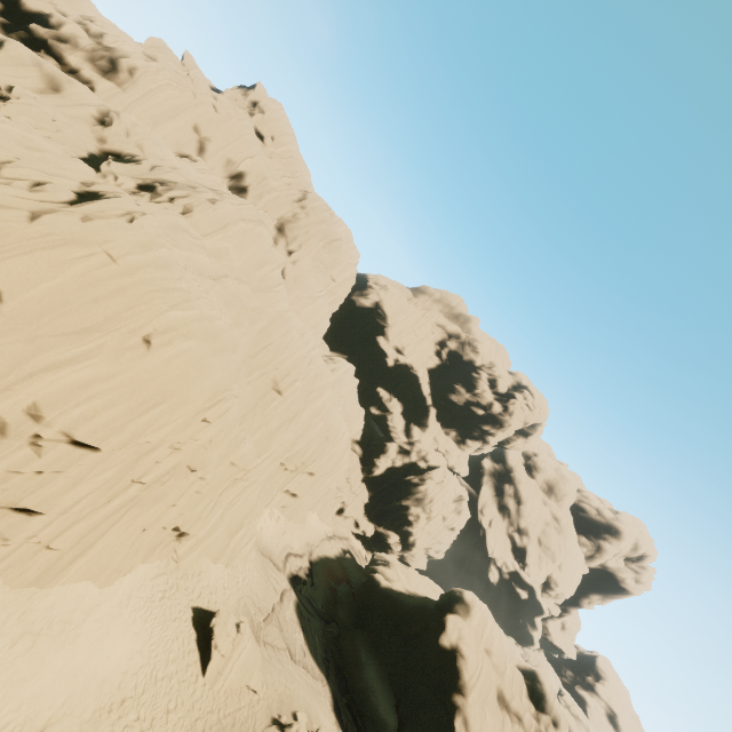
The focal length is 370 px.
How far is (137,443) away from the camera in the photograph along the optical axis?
12633mm

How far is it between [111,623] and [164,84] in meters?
37.9

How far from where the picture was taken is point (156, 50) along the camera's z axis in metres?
39.7

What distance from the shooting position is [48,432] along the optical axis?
10461 mm

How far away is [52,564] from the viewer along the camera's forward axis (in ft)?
43.1

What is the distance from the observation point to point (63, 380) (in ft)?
34.3

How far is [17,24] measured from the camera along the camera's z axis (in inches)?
1172

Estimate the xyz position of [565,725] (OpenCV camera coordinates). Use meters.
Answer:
(14.52, 26.17, 26.62)

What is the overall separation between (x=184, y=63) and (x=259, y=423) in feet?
145

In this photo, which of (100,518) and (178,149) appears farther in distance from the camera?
(178,149)

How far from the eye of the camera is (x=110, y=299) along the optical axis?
38.9ft

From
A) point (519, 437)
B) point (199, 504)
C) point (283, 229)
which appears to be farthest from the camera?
point (519, 437)

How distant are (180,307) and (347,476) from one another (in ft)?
134

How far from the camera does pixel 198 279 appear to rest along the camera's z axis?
16156mm

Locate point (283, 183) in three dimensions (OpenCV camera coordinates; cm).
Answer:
(-949, -2089, 4191)

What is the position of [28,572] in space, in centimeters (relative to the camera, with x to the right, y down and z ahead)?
(-1169, 714, 1266)

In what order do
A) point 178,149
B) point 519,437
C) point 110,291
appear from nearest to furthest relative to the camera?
point 110,291, point 178,149, point 519,437

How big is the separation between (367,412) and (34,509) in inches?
1961

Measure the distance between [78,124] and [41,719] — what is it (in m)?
28.8

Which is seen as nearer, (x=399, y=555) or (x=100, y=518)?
(x=100, y=518)

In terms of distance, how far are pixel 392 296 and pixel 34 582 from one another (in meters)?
55.7

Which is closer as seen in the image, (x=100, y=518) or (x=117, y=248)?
(x=117, y=248)

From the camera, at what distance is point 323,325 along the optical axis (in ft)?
141
